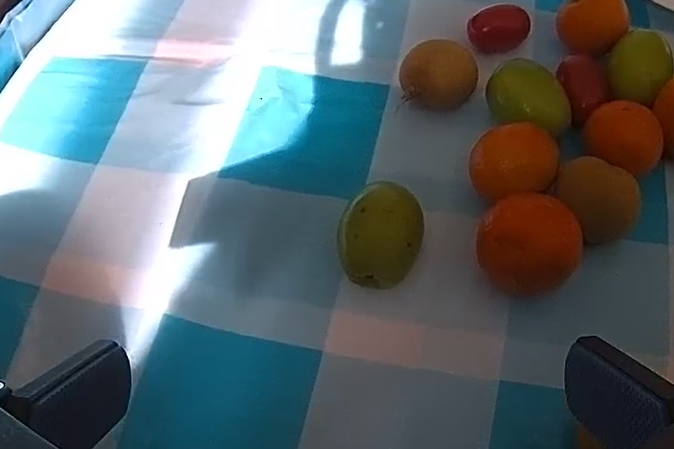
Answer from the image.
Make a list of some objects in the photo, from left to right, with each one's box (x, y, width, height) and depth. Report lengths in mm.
green fruit: [337, 182, 87, 107], 208 mm
red date fruit: [466, 4, 65, 50], 270 mm
orange fruit: [469, 122, 90, 81], 217 mm
orange fruit: [476, 193, 107, 103], 199 mm
green fruit: [485, 58, 86, 80], 236 mm
red date fruit: [555, 55, 56, 72], 246 mm
orange fruit: [582, 100, 82, 78], 222 mm
green fruit: [607, 30, 67, 76], 240 mm

